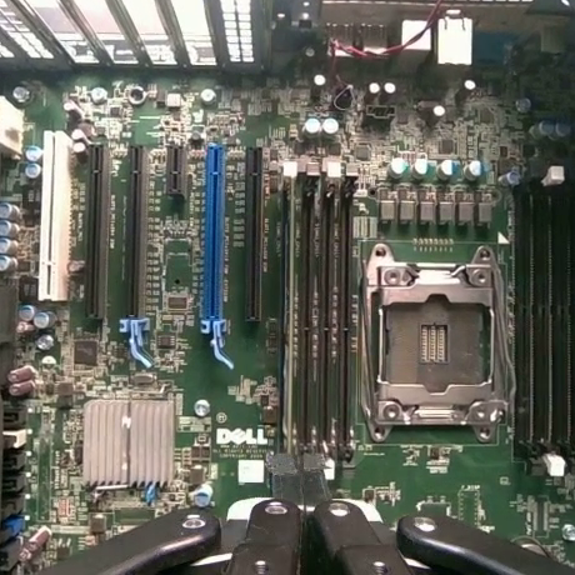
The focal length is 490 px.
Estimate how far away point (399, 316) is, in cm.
25.9
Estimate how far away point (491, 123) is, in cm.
26.7
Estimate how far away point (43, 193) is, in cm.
24.6
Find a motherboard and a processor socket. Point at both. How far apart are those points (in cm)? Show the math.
Motherboard: at (326, 265), depth ≈ 26.1 cm
Processor socket: at (429, 311), depth ≈ 25.9 cm
Difference in the image plane ≈ 5.9 cm
Depth difference = 26.1 - 25.9 = 0.2 cm
Distance = √(difference in the image plane² + depth difference²) = √(5.9² + 0.2²) = 5.9 cm
